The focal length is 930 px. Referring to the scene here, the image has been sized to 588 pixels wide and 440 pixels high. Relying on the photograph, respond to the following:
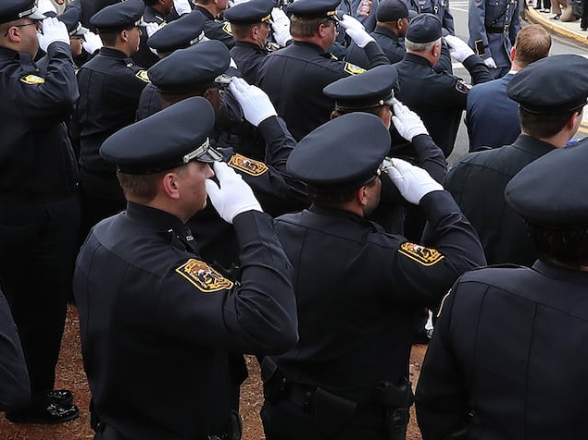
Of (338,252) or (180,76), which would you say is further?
(180,76)

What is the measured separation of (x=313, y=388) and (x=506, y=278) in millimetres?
963

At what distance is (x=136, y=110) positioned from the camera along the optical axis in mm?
5807

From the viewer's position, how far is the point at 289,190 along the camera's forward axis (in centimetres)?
465

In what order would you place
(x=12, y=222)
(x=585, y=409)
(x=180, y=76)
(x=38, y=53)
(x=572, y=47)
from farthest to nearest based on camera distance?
(x=572, y=47)
(x=38, y=53)
(x=12, y=222)
(x=180, y=76)
(x=585, y=409)

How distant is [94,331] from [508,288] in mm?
1295

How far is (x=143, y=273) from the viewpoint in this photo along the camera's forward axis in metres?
2.83

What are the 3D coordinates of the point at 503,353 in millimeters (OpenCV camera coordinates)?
(570, 363, 2522)

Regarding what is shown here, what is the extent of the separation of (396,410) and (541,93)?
1.56 metres

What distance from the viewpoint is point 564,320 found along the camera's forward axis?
241 centimetres

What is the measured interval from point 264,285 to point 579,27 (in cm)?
2030

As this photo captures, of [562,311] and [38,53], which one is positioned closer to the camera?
[562,311]

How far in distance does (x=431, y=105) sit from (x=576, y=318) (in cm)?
418

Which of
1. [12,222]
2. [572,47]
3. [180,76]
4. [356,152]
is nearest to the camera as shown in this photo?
[356,152]

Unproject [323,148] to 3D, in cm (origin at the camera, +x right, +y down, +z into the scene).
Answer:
(10, -25, 322)

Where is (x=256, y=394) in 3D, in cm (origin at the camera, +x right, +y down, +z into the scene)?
(-20, 99, 540)

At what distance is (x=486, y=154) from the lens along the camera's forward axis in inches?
165

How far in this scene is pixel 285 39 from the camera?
7837 mm

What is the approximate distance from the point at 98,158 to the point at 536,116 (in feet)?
9.25

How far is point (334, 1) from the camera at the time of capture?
19.3 ft

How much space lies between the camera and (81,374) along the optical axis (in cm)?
568

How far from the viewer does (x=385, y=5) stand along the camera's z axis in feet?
23.9

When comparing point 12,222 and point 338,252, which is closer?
point 338,252
